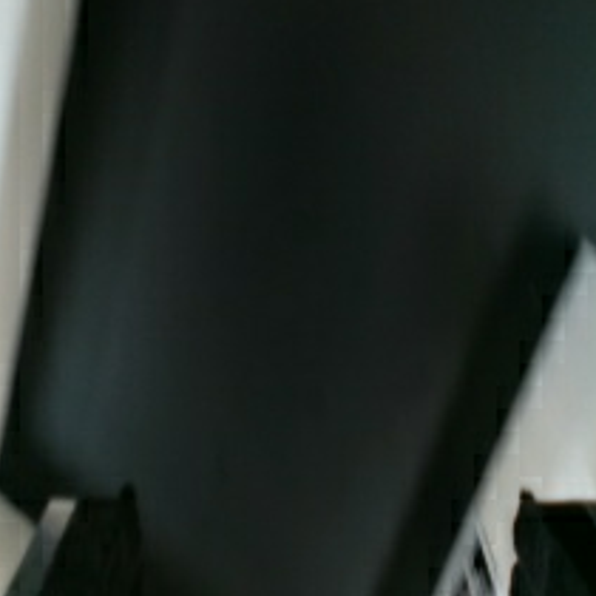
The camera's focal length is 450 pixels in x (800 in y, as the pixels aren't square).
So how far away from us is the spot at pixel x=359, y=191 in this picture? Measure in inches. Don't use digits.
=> seven inches
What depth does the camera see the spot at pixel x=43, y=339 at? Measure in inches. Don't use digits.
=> seven inches
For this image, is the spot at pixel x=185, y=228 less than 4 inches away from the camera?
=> nope
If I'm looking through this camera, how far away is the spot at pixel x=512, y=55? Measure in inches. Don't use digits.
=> six inches
